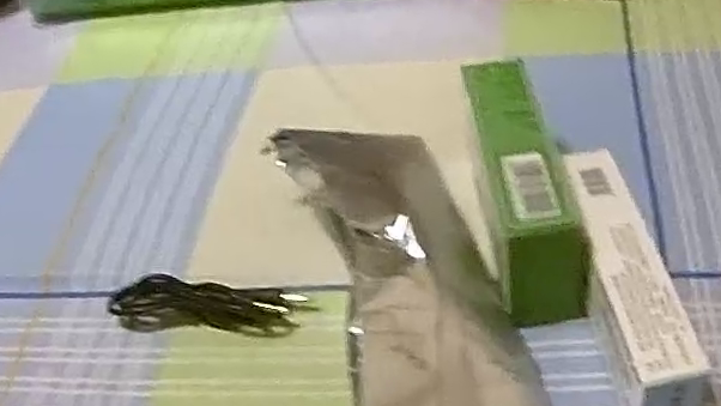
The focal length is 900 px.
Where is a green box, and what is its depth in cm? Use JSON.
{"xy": [531, 216], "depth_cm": 34.5}
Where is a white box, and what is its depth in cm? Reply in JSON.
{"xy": [658, 356], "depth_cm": 31.4}
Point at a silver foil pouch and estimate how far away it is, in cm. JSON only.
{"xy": [437, 362], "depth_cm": 32.2}
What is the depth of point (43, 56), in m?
0.568
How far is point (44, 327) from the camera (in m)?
0.400
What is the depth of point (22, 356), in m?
0.389
